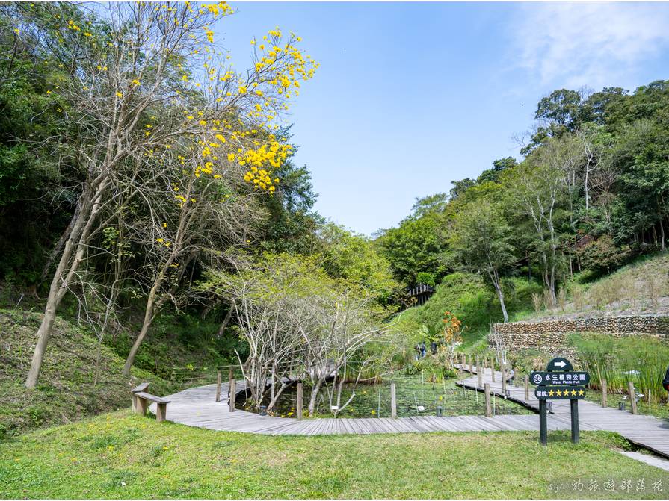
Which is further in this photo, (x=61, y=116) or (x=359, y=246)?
(x=359, y=246)

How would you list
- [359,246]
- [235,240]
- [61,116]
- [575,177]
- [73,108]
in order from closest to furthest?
[73,108] < [61,116] < [235,240] < [359,246] < [575,177]

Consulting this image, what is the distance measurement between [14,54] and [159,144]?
4074mm

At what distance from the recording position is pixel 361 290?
594 inches

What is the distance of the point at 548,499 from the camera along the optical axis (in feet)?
12.3

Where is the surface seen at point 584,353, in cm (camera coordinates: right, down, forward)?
(723, 298, 1257)

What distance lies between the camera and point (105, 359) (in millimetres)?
10882

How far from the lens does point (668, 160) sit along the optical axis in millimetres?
21843

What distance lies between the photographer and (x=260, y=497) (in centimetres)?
385

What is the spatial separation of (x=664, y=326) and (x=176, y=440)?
13.9 metres

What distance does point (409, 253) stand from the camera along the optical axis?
37659 mm

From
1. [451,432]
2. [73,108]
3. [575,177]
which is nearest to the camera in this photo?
[451,432]

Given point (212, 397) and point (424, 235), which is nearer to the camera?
point (212, 397)

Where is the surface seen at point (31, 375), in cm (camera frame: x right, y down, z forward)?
(-509, 209, 738)

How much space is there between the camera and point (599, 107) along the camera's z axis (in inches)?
1538

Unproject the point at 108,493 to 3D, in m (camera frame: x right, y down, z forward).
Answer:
(-2.00, 2.16, 3.90)

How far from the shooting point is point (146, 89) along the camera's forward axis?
360 inches

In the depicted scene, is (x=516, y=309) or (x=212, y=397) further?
(x=516, y=309)

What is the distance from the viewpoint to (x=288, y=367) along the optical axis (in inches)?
489

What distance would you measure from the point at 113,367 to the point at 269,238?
7810mm

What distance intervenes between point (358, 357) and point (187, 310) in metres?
7.68

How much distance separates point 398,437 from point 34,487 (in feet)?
14.3

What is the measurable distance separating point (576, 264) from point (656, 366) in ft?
58.7
